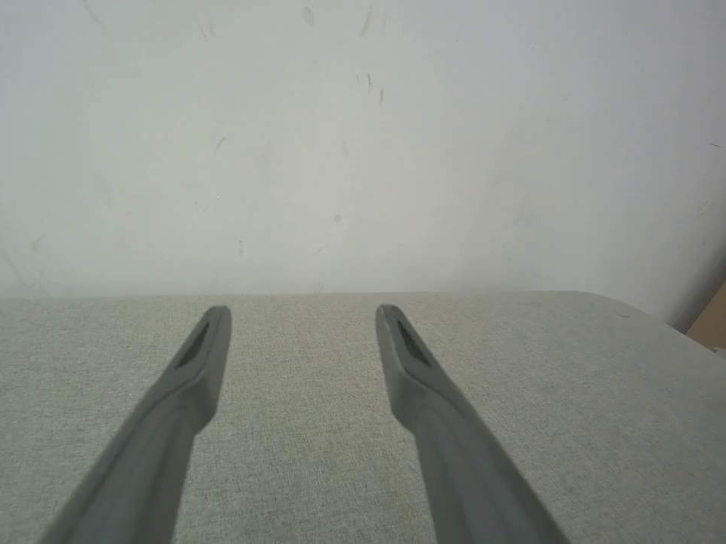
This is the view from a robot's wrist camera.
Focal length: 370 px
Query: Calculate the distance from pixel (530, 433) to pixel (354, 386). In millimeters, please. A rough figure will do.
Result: 111 mm
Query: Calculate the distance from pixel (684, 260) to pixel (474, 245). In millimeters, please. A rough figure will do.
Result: 570 mm
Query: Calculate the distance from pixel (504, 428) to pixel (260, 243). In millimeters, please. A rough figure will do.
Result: 351 mm
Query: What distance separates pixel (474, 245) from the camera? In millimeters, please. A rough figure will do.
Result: 619 mm
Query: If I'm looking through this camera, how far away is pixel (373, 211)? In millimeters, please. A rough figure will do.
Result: 518 mm
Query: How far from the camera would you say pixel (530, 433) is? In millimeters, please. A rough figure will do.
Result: 243 mm
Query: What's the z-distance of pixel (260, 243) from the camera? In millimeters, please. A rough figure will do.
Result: 479 mm
